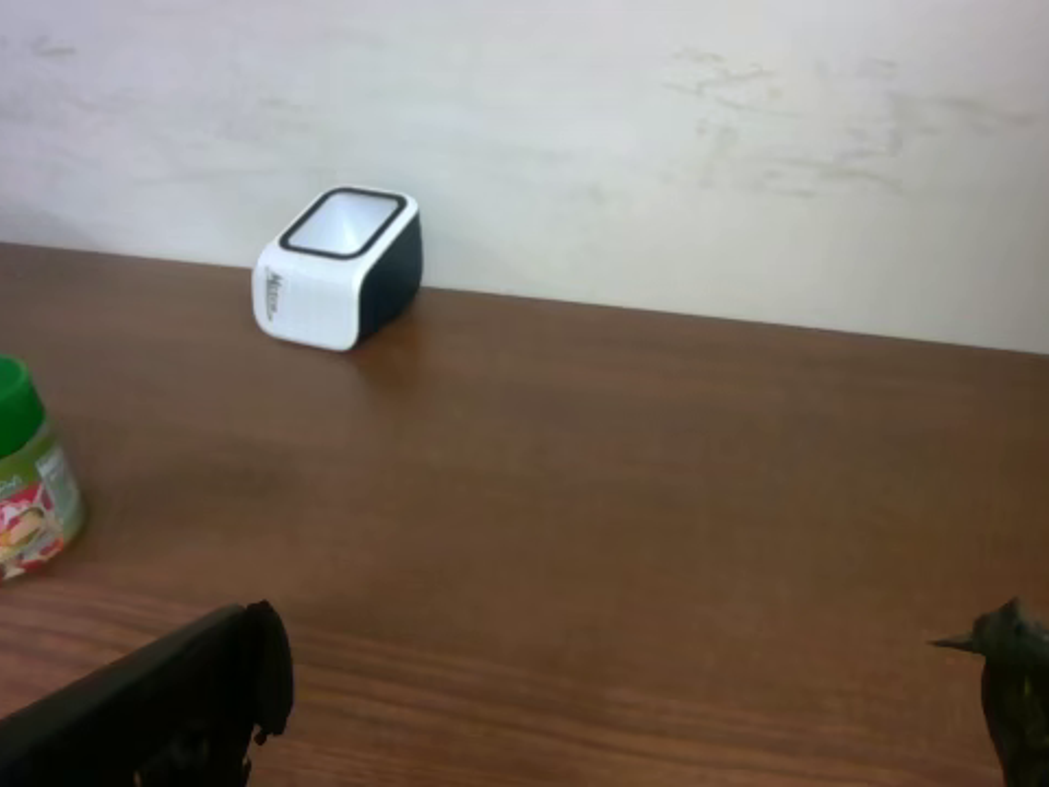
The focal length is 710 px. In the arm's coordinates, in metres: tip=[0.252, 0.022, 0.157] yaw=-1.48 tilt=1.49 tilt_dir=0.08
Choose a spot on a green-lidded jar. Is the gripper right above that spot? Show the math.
Green-lidded jar: at (3, 506)
Spot straight below the gripper: below the image
Error right in the image ≈ -0.252 m
Error up in the image ≈ 0.168 m
Image right, in the arm's axes = (cos(yaw), sin(yaw)) = (cos(-1.48), sin(-1.48)) = (0.091, -0.996)
Image up, in the arm's axes = (-sin(yaw), cos(yaw)) = (0.996, 0.091)
Move = error right × image right + error up × image up = -0.252 × (0.091, -0.996) + 0.168 × (0.996, 0.091) = (0.144, 0.266) m
Target = tip + move = (0.252, 0.022) + (0.144, 0.266) = (0.396, 0.288) m
Length of the move = √(0.144² + 0.266²) = 0.302 m
Lined up (within 0.02 m)? 0.302 ≥ 0.02, so no
